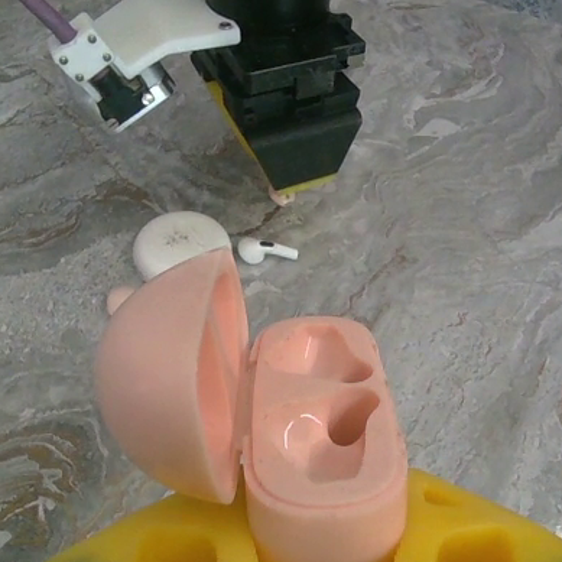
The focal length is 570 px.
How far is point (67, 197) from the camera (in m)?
0.324
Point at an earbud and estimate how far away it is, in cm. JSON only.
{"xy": [253, 250], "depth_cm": 30.0}
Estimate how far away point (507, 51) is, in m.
0.490
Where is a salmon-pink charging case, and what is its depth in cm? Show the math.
Location: (291, 413)
Endpoints: (140, 289), (399, 538)
Span in pixels = √((399 − 140)² + (538 − 289)²) = 359 px
Actual span ≈ 4.4 cm
Depth = focal length × actual span ÷ span in pixels = 570 × 4.4 ÷ 359 = 7.0 cm
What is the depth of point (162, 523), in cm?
7.0
